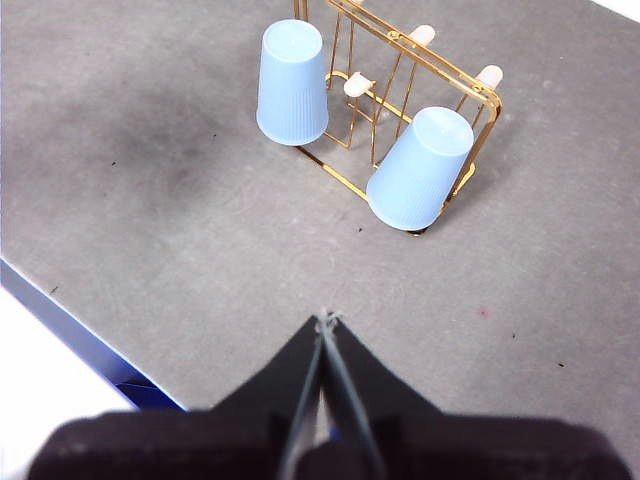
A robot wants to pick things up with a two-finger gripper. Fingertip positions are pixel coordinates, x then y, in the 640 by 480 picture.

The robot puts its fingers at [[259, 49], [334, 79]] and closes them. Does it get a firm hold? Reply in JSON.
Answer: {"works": true}

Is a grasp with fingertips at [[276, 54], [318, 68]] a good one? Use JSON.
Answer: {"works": false, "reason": "too_narrow"}

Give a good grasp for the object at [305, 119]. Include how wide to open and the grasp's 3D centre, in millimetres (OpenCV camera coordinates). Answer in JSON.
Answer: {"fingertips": [[253, 54], [334, 81]], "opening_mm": 84, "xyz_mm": [-32, -165, 435]}

